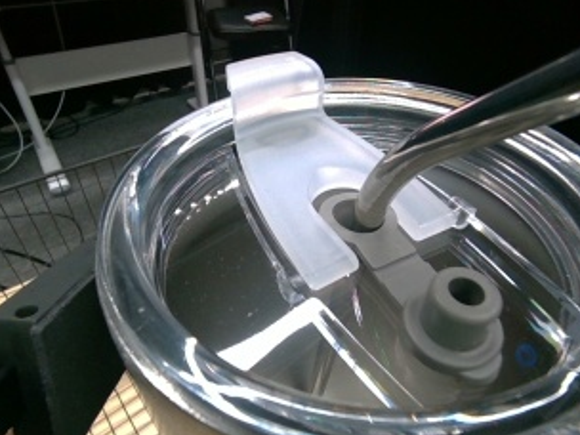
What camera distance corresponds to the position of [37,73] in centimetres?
180.0

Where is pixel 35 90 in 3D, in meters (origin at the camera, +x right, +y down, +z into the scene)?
(-1.102, -0.550, 1.824)

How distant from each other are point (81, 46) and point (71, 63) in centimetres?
11.7

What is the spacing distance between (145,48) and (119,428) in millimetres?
2010

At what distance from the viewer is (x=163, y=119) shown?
2.196 meters

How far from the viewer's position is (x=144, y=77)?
7.530 ft

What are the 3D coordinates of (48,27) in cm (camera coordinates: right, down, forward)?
(-103.9, -81.9, 181.2)

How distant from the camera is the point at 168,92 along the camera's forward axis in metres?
2.430

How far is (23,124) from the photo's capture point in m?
2.016

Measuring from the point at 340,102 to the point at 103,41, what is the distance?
2158 mm

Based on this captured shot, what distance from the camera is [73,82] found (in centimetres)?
189.7

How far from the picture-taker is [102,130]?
2.083m

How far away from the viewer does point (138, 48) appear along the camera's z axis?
6.475 feet

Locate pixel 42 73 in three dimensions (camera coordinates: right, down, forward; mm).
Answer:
(-1063, -621, 1812)

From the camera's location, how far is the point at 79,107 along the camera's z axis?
2179mm

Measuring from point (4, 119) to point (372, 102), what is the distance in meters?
2.279
